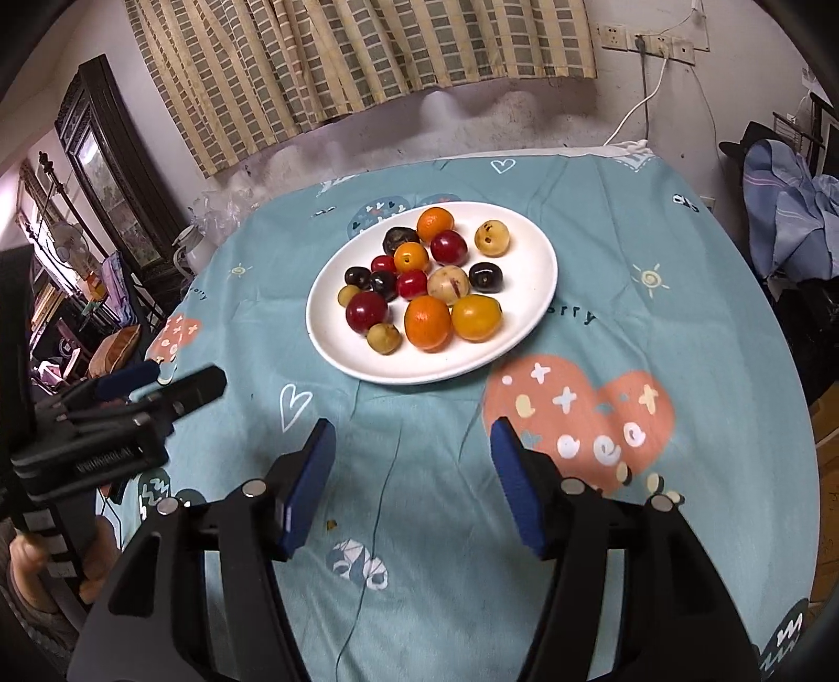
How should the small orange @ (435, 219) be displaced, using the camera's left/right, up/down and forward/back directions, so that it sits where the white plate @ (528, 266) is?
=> 8.9 centimeters right, 6.4 centimeters down, 4.7 centimeters back
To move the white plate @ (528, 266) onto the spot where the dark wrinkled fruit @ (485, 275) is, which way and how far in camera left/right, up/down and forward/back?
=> 4.7 centimeters left, 1.3 centimeters down, 0.9 centimeters back
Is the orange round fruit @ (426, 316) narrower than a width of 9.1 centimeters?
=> Yes
